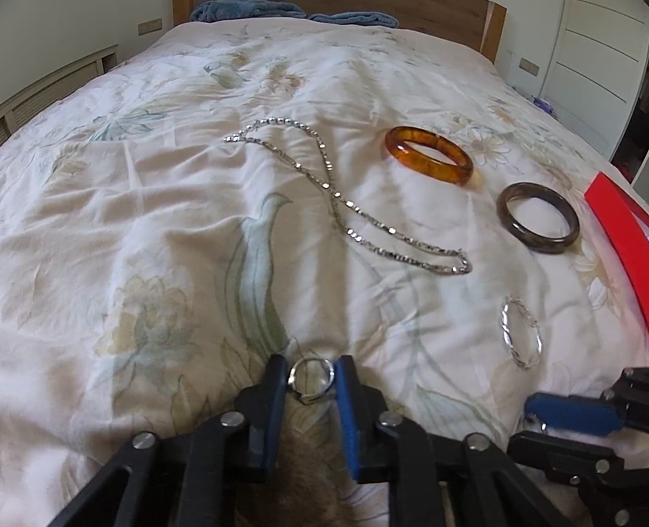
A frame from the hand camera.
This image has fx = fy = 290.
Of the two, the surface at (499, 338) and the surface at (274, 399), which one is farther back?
The surface at (499, 338)

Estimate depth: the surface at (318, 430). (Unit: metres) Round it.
~0.08 meters

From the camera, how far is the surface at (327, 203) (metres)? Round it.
~0.15 meters

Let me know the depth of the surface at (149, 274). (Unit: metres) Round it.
~0.09 meters

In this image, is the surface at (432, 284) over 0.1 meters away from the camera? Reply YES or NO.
YES

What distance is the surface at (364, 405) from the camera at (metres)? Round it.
~0.08 meters

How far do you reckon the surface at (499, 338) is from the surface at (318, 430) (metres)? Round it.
~0.09 meters

